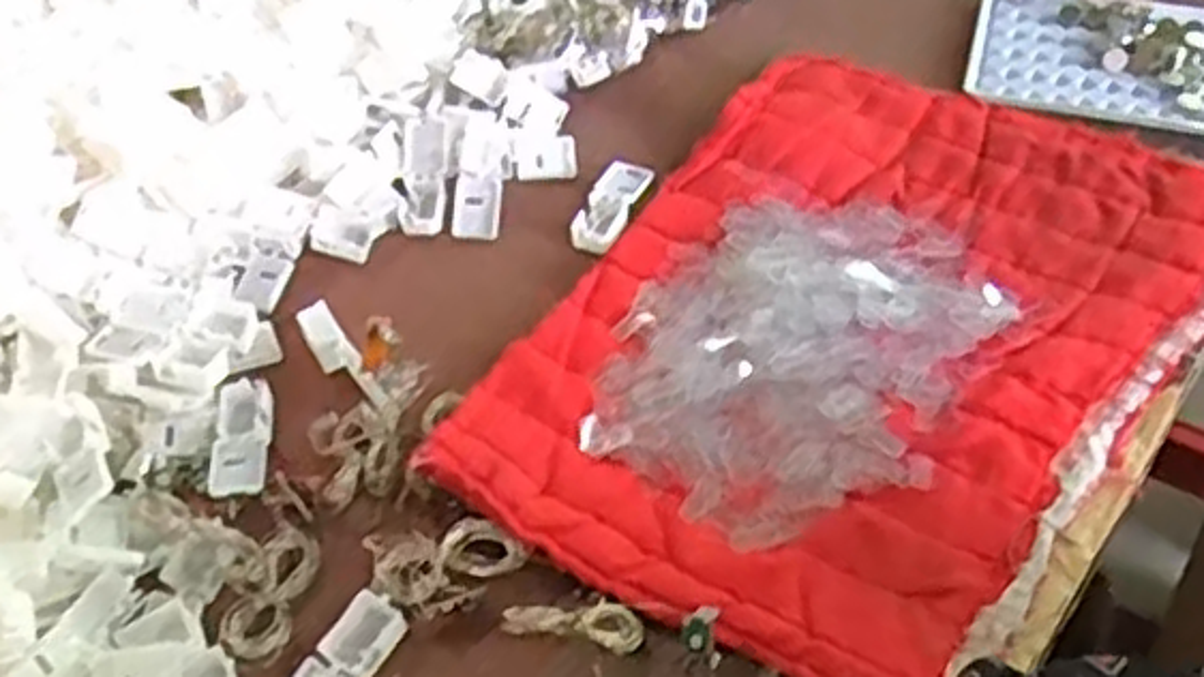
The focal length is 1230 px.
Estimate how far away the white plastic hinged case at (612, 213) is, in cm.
55.2
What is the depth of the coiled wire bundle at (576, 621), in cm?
40.9
